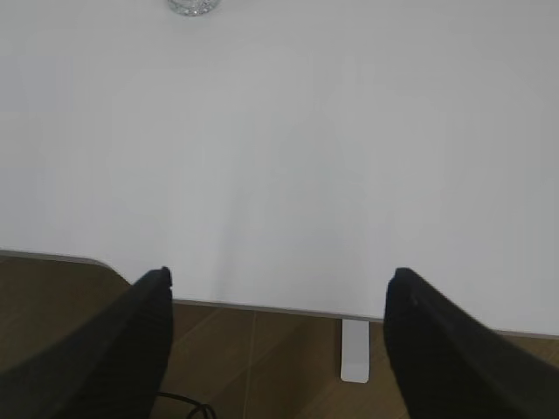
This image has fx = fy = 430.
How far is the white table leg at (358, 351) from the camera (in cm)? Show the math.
True span ~ 7.0 cm
Edges: (341, 351), (369, 351)
Span in pixels = 369 - 341 = 28 px
Depth = focal length * true span / span in pixels = 430 * 7.0 / 28 = 107.5 cm
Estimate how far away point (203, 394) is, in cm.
100.9
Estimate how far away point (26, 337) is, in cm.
105.1
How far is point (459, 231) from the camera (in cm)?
35.0
